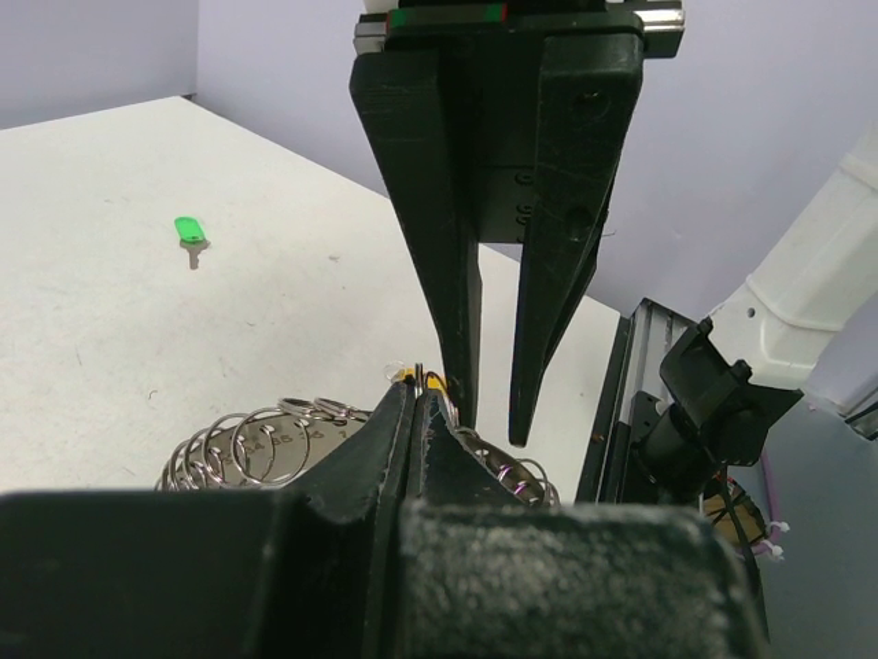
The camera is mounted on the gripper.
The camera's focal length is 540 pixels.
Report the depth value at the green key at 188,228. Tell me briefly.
Estimated at 0.541 meters.
